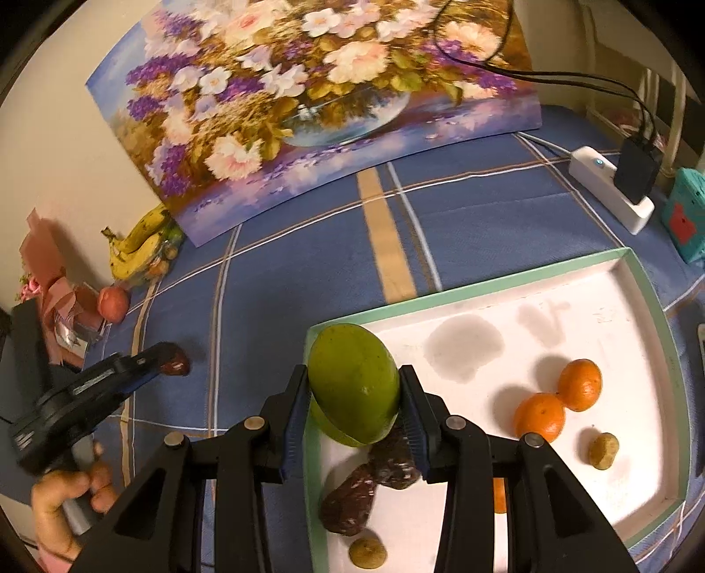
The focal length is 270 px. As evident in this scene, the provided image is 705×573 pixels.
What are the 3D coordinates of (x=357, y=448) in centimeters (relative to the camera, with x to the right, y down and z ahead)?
(0.5, 10.5, 17.5)

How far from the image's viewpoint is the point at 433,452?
68 mm

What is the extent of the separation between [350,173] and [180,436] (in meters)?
0.343

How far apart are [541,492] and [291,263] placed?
280mm

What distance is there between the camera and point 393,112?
266 mm

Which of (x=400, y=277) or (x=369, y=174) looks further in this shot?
(x=369, y=174)

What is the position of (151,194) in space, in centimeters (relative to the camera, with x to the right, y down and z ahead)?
(-37.7, -20.5, 37.8)

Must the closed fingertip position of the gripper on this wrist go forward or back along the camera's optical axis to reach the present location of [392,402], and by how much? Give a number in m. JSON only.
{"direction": "back", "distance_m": 0.029}

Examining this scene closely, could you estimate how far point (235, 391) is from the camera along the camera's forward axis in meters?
0.237

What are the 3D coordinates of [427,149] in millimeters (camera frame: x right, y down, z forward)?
(100, -200, 302)

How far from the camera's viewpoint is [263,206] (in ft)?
1.167

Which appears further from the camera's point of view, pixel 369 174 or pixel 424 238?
pixel 369 174

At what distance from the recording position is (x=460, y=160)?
0.902ft

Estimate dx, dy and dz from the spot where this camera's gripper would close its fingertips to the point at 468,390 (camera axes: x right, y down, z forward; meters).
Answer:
(0.080, 0.024, 0.038)

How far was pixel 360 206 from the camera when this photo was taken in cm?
28.7

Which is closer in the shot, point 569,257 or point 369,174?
point 569,257

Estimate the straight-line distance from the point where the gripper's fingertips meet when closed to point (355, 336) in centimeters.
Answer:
3.1

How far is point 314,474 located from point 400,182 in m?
0.299

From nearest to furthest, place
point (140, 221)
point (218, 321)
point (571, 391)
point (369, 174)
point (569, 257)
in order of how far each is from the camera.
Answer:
point (571, 391), point (569, 257), point (218, 321), point (369, 174), point (140, 221)

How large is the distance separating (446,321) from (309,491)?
0.158 meters

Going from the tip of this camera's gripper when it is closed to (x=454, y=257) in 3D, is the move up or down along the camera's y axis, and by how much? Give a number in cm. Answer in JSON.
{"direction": "up", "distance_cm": 7.5}

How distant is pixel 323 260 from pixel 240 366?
0.135 metres

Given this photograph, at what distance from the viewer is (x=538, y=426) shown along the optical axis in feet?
0.379

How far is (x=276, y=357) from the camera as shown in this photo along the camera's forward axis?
0.237 m

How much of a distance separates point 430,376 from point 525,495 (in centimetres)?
13.5

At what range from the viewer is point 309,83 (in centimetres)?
23.7

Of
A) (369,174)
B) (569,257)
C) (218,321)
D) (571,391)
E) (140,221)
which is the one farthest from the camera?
(140,221)
